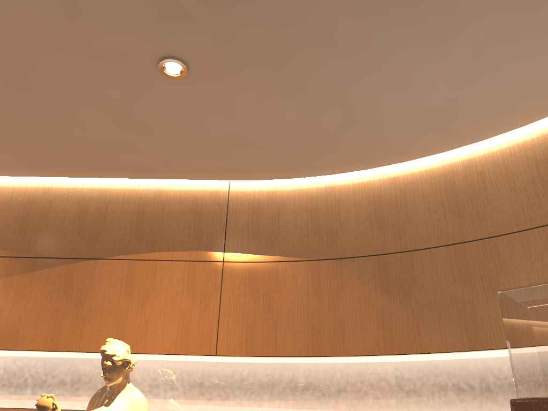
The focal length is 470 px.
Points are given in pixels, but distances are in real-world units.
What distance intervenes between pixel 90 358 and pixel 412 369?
2.35 m

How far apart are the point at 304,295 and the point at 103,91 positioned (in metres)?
2.07

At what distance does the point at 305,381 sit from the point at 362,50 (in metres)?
2.29

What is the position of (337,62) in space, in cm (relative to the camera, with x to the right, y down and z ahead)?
(37, -85, 280)

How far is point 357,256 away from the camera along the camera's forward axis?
3.72 m

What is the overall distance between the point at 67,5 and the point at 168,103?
0.88 meters

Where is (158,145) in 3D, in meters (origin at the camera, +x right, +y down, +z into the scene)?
(-0.89, -0.46, 3.67)

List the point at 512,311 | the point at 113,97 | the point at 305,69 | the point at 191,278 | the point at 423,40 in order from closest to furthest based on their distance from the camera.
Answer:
the point at 512,311 → the point at 423,40 → the point at 305,69 → the point at 113,97 → the point at 191,278

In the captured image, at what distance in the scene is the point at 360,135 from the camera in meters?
3.47

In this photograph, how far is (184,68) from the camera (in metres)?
2.86

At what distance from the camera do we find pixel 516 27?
2.53 meters

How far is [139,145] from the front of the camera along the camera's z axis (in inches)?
144

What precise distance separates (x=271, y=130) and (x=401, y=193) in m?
1.18

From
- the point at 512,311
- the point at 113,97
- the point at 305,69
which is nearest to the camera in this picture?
the point at 512,311

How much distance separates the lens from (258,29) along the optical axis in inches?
102

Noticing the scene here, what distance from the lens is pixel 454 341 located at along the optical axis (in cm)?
316

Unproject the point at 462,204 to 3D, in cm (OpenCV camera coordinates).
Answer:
(139, -1, 350)

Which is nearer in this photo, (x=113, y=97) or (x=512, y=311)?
(x=512, y=311)

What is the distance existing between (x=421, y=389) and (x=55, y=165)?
3322mm

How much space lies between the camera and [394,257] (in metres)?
3.60

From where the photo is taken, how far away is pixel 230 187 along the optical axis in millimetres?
4209

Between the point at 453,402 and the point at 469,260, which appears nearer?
the point at 453,402

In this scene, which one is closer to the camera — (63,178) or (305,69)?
(305,69)
